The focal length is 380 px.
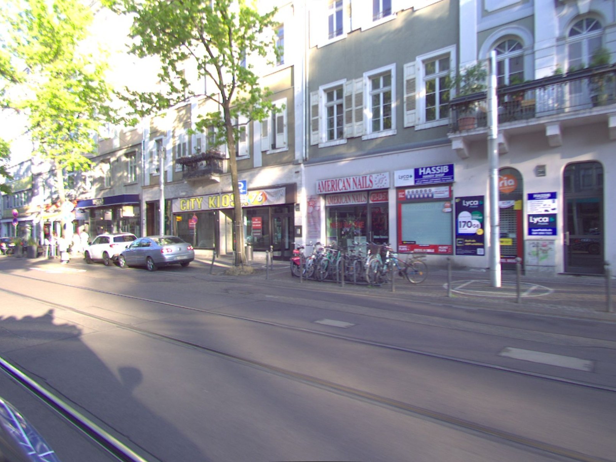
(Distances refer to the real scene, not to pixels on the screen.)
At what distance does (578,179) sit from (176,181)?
2124 cm

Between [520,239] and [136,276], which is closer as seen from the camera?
[520,239]

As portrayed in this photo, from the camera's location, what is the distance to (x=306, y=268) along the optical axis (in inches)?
476

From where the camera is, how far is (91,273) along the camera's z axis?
53.3 feet

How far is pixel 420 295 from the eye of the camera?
9.24m

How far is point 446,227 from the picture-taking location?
13.5 metres

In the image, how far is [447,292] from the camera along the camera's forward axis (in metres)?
9.56

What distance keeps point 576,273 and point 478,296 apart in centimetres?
475

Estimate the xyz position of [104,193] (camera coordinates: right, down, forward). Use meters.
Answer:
(-16.17, -2.90, 31.08)

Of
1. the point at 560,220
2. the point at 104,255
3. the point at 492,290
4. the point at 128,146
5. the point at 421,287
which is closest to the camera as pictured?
the point at 492,290

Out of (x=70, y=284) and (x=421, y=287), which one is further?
(x=70, y=284)

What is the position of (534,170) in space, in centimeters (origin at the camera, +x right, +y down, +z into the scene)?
(700, -183, 1166)

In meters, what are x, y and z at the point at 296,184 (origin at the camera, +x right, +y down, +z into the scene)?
(-0.52, -2.07, 17.64)

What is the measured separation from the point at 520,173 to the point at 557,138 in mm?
1626

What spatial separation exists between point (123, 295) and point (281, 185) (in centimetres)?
986

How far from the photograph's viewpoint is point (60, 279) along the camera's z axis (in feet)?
45.3

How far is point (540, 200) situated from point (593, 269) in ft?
7.96

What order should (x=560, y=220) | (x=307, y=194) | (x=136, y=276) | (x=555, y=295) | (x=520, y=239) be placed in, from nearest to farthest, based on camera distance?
1. (x=555, y=295)
2. (x=560, y=220)
3. (x=520, y=239)
4. (x=136, y=276)
5. (x=307, y=194)

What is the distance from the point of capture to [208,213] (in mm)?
21897

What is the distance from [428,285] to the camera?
1054 cm

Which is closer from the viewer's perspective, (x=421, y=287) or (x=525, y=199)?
(x=421, y=287)

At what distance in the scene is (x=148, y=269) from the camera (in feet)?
54.7

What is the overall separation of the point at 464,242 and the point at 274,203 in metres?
8.93
